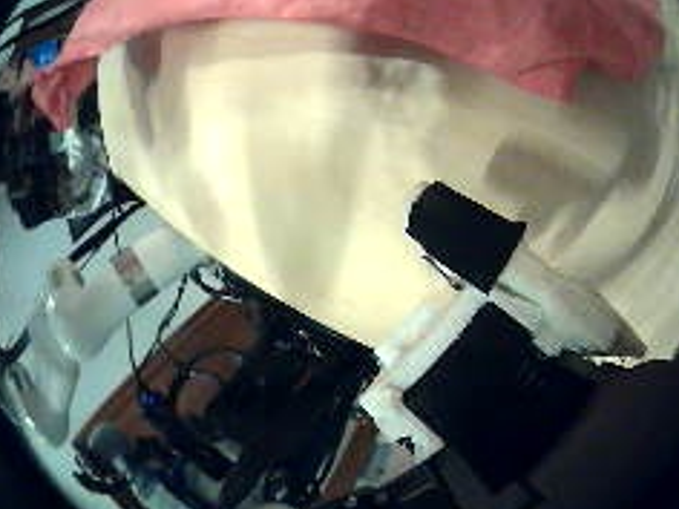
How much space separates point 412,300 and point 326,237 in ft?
0.252

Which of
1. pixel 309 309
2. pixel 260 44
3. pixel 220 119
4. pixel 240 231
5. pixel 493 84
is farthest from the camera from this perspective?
pixel 309 309

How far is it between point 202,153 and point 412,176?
181mm

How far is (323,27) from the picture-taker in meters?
0.070

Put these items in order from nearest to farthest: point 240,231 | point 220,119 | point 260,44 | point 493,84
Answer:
point 493,84 → point 260,44 → point 220,119 → point 240,231

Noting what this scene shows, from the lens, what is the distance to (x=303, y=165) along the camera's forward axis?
0.410ft

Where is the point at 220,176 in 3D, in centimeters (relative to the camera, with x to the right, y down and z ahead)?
(-10.6, -6.5, 16.9)

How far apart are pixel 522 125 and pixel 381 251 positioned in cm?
10.5

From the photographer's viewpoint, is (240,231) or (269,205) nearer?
(269,205)

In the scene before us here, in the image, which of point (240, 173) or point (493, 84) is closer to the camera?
point (493, 84)

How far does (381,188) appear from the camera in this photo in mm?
112

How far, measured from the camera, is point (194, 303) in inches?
58.07

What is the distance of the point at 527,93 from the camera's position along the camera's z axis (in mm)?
53

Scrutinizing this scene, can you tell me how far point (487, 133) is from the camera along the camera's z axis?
0.072m

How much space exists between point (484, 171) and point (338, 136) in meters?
0.076

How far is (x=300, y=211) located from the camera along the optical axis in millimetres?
149

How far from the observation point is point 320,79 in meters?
0.088

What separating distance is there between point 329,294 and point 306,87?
0.159 m

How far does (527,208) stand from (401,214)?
2.63 inches

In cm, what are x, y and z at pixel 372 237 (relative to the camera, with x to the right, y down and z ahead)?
(2.1, -1.0, 13.5)

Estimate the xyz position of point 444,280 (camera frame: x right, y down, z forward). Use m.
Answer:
(0.066, 0.018, 0.130)

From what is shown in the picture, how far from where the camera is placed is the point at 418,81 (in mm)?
72
